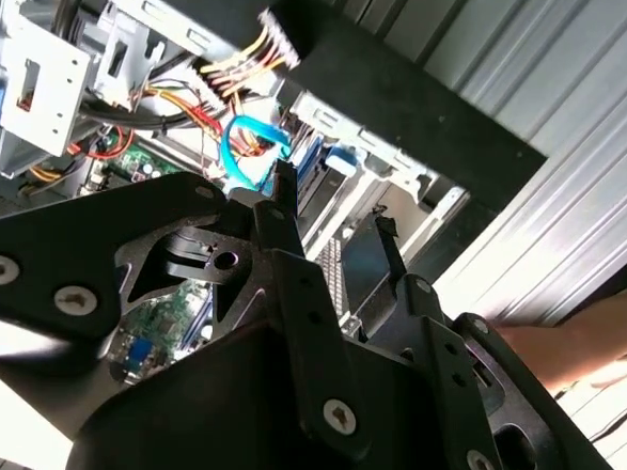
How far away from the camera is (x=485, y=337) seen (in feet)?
0.38

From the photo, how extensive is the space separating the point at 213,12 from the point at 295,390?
174 millimetres

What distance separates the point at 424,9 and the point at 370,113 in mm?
188

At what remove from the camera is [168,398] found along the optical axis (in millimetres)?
60

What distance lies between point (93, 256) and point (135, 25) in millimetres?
278

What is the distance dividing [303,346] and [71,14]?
22.4cm

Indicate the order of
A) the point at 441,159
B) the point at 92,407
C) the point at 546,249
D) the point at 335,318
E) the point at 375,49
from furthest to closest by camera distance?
the point at 546,249, the point at 441,159, the point at 375,49, the point at 335,318, the point at 92,407

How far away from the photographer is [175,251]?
102mm

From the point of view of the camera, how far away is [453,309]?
474mm

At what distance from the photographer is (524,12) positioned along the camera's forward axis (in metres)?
0.33

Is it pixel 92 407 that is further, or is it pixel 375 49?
pixel 375 49

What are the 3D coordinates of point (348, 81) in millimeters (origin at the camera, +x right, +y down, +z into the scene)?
(16, -70, 195)

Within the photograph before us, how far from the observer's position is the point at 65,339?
0.06 m

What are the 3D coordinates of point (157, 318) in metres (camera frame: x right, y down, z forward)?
(-0.179, 0.096, 0.478)

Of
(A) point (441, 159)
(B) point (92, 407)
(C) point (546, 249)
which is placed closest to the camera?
(B) point (92, 407)

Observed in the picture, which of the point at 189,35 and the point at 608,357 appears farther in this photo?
the point at 608,357

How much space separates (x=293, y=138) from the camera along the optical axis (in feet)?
0.99

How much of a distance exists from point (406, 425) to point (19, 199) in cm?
42.8

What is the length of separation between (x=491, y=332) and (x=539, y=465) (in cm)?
3.5

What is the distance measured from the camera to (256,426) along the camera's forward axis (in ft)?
0.21

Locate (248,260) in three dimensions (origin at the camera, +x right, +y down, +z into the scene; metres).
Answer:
(-0.017, 0.007, 0.112)

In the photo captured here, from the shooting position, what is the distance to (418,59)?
35.1cm

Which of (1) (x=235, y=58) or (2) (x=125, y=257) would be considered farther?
(1) (x=235, y=58)
